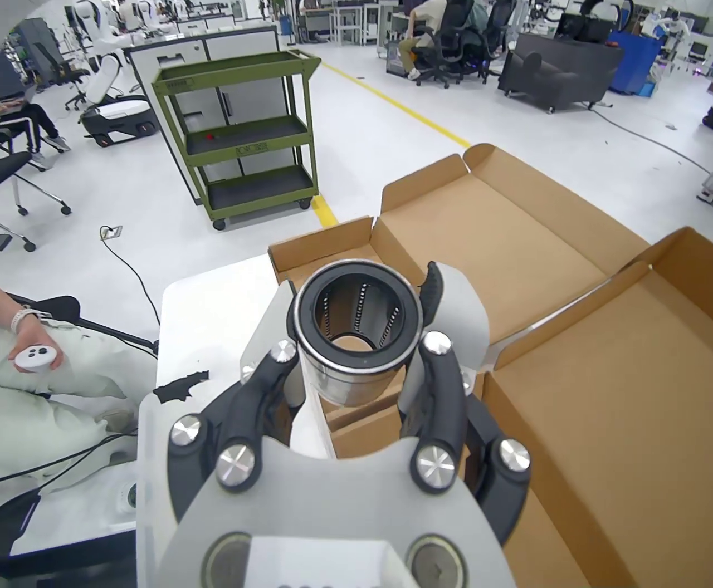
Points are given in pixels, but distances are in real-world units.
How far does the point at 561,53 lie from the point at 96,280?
14.025 ft

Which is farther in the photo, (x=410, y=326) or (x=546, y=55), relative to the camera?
(x=546, y=55)

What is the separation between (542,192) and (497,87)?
13.527 feet

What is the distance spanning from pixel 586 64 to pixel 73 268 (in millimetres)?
4587

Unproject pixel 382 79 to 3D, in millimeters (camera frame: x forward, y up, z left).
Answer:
(3621, 2822, -498)

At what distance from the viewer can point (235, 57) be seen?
127.7 cm

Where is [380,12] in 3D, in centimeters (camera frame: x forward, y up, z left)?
(436.7, 469.9, -59.0)

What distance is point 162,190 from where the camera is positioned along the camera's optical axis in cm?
194.7

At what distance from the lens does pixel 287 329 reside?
0.323 feet

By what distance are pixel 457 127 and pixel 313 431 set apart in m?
2.93

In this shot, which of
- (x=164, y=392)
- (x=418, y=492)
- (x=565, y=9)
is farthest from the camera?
(x=565, y=9)

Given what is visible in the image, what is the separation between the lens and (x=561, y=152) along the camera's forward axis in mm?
2188

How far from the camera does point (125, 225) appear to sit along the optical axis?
168.0cm

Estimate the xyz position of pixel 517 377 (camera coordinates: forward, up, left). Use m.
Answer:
(0.297, -0.111, -0.195)

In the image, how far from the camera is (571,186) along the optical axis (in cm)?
185.0

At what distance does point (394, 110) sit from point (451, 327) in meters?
3.29

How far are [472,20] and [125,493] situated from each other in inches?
185.33

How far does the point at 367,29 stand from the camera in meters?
4.91

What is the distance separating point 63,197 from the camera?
6.474 feet

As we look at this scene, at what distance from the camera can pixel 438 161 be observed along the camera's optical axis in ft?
1.62

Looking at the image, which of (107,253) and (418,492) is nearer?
(418,492)

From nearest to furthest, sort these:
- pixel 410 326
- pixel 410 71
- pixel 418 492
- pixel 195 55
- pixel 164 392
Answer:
pixel 418 492
pixel 410 326
pixel 164 392
pixel 195 55
pixel 410 71

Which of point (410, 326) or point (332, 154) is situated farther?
point (332, 154)
